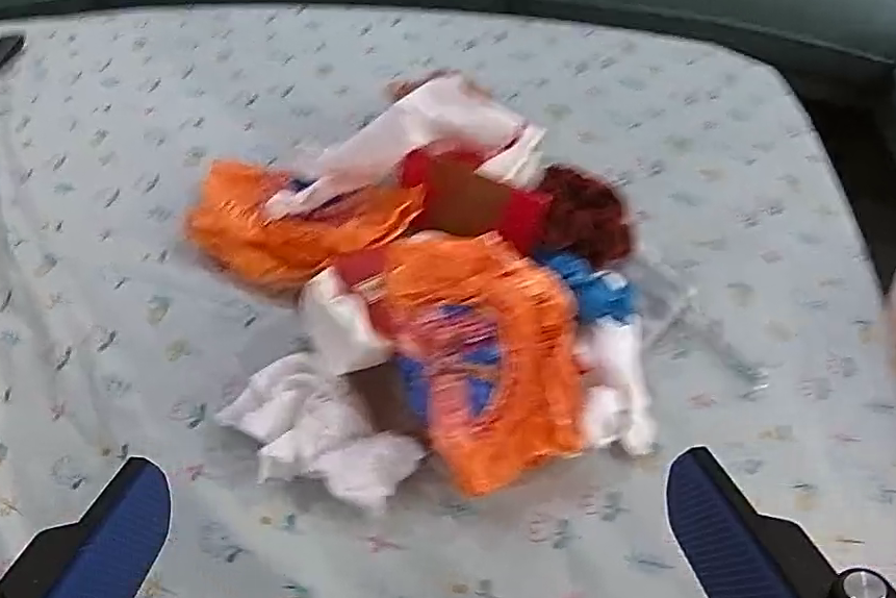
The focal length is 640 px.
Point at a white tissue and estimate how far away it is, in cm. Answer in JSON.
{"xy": [309, 425], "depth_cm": 30.4}
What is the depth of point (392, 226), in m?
0.38
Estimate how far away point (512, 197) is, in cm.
37.1
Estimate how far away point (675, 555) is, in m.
0.28
